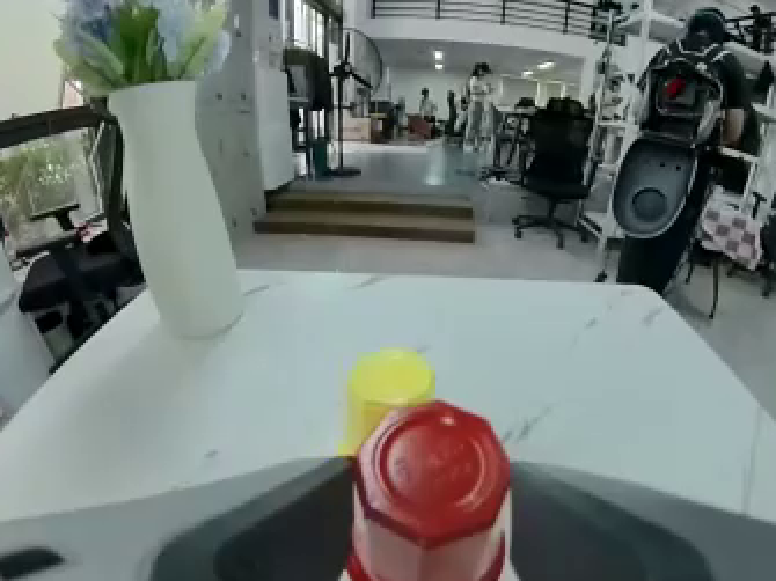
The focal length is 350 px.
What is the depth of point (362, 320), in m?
0.366
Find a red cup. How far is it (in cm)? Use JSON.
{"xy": [432, 501], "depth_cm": 9.5}
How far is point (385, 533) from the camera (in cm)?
9.3
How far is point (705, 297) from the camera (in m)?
2.103
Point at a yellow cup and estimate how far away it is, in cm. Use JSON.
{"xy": [388, 390], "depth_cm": 18.1}
